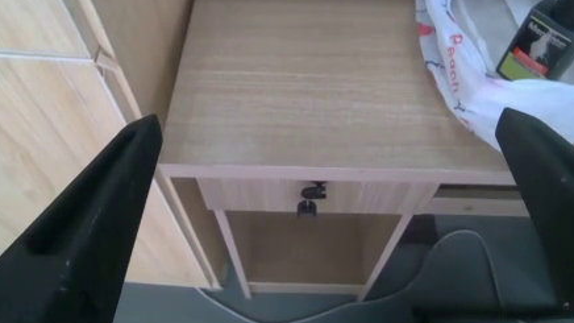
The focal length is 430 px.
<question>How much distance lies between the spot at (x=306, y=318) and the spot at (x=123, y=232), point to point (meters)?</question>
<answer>1.043</answer>
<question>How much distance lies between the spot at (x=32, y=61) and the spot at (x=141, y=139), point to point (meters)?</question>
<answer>0.361</answer>
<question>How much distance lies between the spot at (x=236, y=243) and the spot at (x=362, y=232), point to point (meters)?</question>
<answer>0.357</answer>
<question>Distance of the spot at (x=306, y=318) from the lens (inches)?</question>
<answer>42.4</answer>
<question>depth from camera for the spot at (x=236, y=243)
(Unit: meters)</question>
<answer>0.780</answer>
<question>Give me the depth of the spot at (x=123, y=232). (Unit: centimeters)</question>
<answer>10.2</answer>
